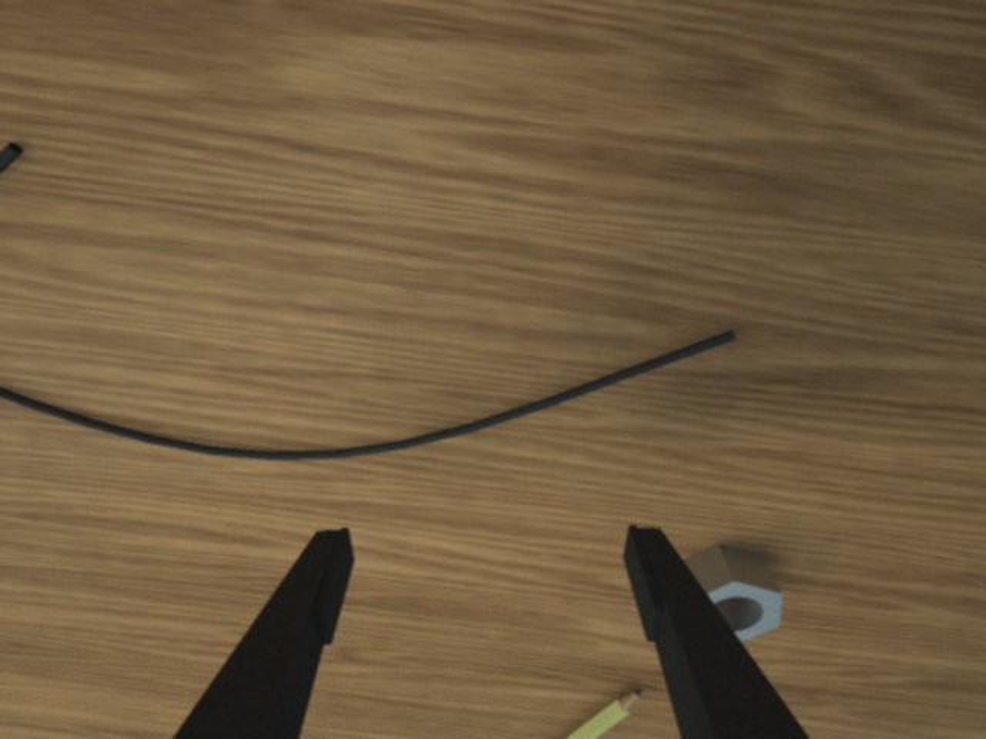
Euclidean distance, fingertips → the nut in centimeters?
9.8 cm
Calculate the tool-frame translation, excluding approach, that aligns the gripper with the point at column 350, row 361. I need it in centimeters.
left 4.2 cm, then up 3.3 cm
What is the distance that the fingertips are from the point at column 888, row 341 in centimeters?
12.6 cm
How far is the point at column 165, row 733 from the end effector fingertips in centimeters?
27.6 cm
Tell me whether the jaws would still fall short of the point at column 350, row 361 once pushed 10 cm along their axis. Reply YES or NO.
NO
